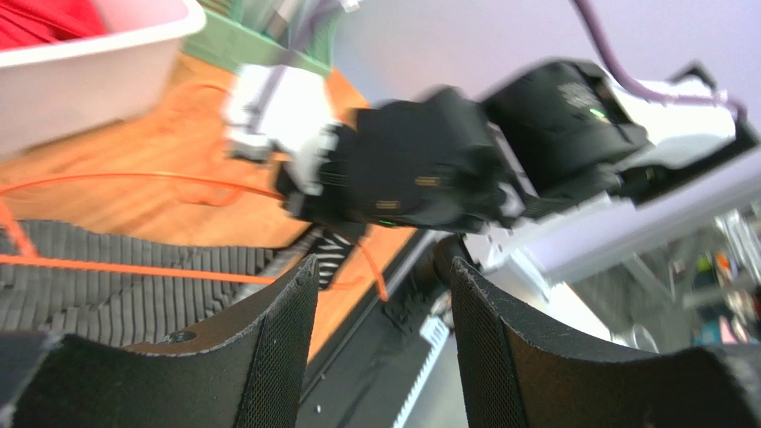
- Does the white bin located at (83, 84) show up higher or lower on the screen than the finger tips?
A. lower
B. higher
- B.
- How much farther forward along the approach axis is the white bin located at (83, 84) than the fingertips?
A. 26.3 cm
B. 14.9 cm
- A.
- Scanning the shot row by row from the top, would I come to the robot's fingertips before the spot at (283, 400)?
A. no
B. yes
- B.
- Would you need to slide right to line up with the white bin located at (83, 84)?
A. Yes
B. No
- B.
